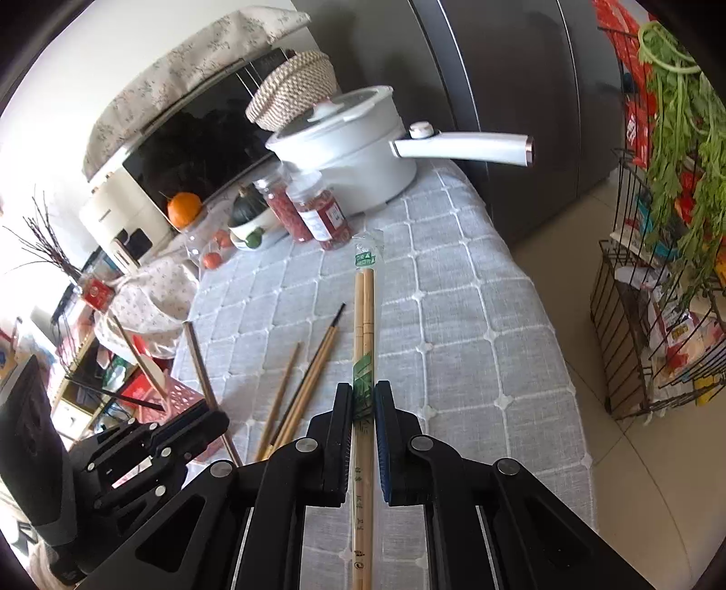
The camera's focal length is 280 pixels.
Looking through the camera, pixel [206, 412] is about 148 millimetres away.
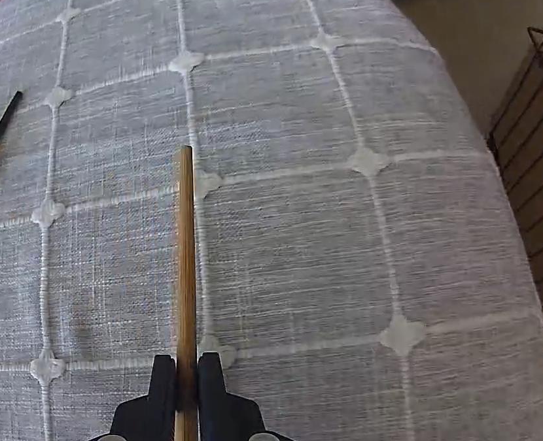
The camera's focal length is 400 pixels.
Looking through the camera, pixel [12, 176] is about 171 millimetres away.
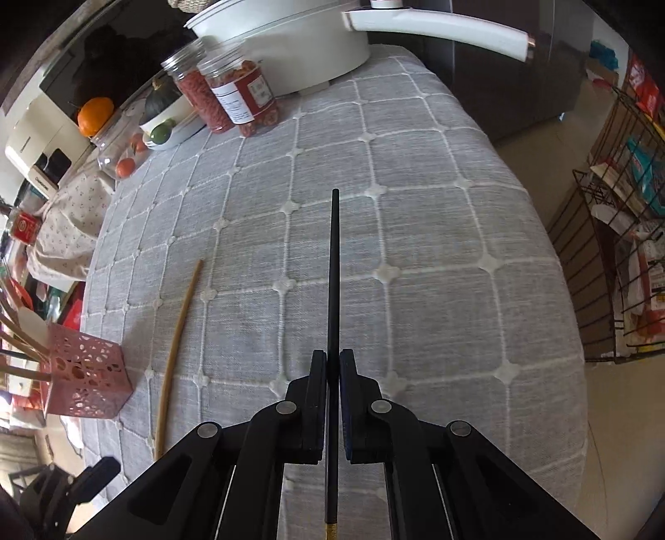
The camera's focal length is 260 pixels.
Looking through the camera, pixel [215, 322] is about 185 millimetres away.
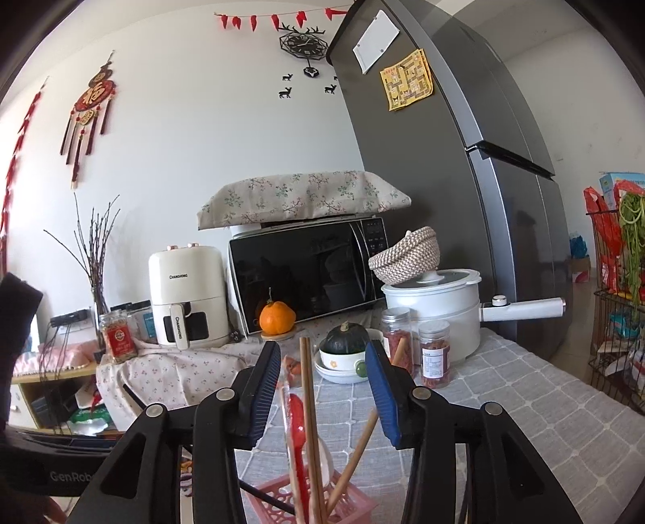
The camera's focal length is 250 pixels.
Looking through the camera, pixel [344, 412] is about 392 millimetres away.
